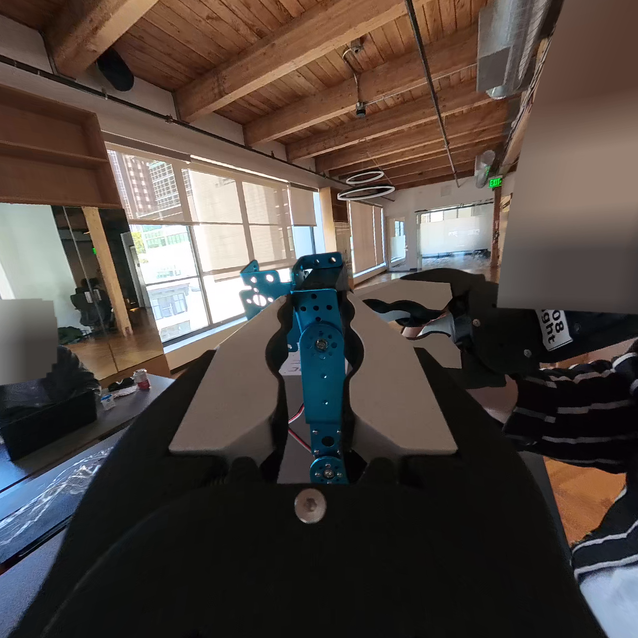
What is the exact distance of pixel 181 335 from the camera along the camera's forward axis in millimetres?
3949

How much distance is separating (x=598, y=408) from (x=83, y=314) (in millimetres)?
3199

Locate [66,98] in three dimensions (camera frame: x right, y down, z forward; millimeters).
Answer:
(-2292, -1999, 2428)

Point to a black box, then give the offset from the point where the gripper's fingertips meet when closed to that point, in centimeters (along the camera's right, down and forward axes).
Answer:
(48, 424), offset (-120.0, 48.4, 103.4)

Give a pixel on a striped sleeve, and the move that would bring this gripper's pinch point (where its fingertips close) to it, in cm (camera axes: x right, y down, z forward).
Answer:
(569, 407), offset (25.4, 10.4, 11.7)

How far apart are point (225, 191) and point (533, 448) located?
506.3cm

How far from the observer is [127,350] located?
8.865 ft

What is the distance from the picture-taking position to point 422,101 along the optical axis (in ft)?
13.554

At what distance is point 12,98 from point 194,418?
3587 mm

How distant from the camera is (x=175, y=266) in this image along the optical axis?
3810 millimetres

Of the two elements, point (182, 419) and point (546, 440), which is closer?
point (182, 419)

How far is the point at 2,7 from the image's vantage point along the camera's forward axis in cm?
208.2

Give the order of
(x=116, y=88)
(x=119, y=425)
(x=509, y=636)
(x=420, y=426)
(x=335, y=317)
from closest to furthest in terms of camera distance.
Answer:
(x=509, y=636) → (x=420, y=426) → (x=335, y=317) → (x=119, y=425) → (x=116, y=88)

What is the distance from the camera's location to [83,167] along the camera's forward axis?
102.41 inches

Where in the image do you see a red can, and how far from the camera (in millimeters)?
[140, 379], 1653 millimeters

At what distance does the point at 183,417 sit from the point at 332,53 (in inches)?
163.21

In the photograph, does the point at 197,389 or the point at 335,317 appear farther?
the point at 335,317

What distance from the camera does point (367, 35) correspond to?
2.773 m

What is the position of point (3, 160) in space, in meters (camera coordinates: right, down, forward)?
(-2.546, -1.279, 2.158)

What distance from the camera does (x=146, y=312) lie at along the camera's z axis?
2853mm
